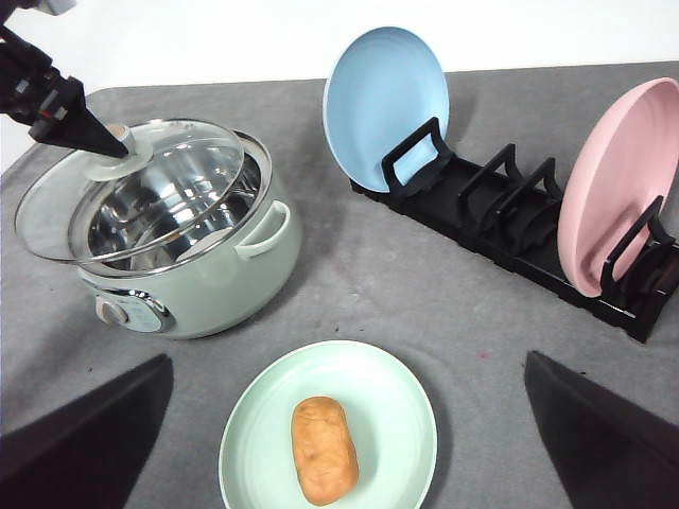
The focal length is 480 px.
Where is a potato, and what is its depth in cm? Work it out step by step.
Pixel: (324, 451)
Endpoints: (294, 456), (352, 443)
Apparent size = sqrt((352 - 294)**2 + (456 - 443)**2) = 59 px
Actual size ~ 5.0 cm
Depth = focal length * actual size / apparent size = 480 * 5.0 / 59 = 40.7 cm
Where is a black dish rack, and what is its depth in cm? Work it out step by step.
Pixel: (495, 214)
Endpoints: (498, 264), (554, 159)
Apparent size = sqrt((554 - 498)**2 + (264 - 159)**2) = 119 px
Actual size ~ 13.3 cm
Depth = focal length * actual size / apparent size = 480 * 13.3 / 119 = 53.6 cm
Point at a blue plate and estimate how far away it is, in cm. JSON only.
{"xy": [385, 87], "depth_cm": 62.8}
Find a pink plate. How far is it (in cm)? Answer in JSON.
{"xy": [626, 164], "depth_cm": 47.6}
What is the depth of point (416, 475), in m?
0.412
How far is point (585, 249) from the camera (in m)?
0.469
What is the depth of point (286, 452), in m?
0.455
